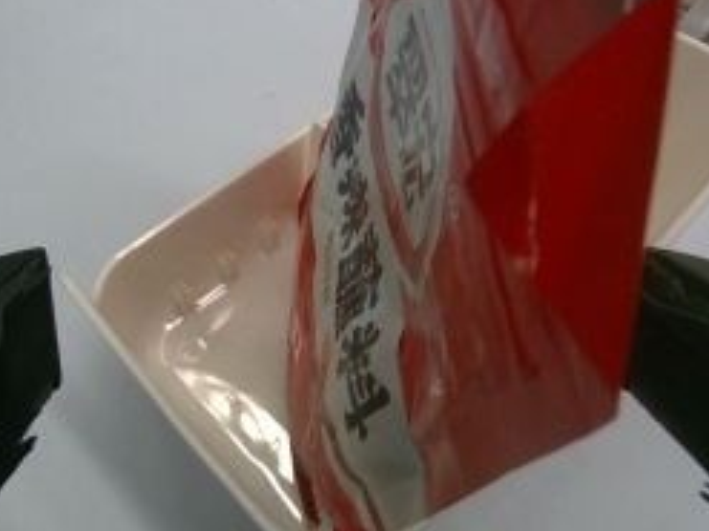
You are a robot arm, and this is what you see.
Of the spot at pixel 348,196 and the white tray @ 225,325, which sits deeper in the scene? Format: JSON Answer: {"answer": "white tray @ 225,325"}
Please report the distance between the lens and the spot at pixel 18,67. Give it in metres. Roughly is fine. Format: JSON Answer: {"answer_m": 0.36}
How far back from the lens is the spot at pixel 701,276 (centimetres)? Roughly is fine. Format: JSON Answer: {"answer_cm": 8}
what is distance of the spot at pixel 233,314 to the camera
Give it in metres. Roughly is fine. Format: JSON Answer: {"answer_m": 0.27}
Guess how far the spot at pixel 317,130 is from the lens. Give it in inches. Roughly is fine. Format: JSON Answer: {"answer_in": 10}
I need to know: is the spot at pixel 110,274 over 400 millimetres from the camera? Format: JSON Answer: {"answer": false}
